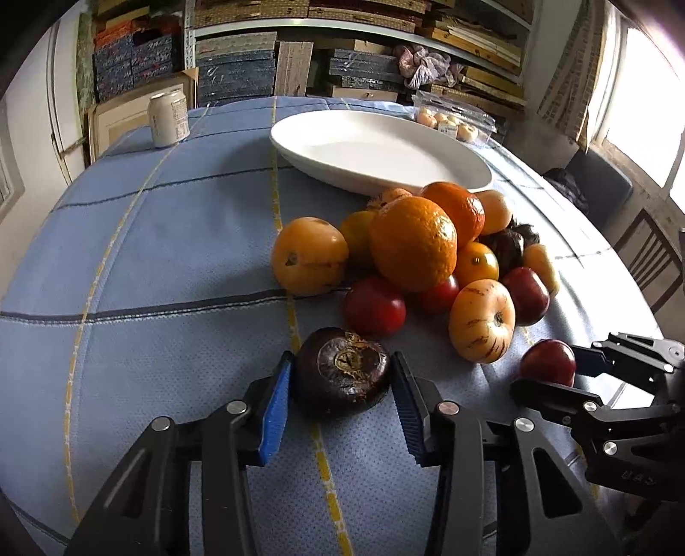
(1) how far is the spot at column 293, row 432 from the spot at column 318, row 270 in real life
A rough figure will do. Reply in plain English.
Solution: It comes to 3 inches.
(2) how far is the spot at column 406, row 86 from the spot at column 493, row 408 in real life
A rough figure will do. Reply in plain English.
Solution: It comes to 56 inches.
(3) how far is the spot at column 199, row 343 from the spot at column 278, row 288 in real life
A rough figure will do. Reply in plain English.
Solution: It comes to 2 inches.
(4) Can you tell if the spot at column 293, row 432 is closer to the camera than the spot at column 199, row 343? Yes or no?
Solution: Yes
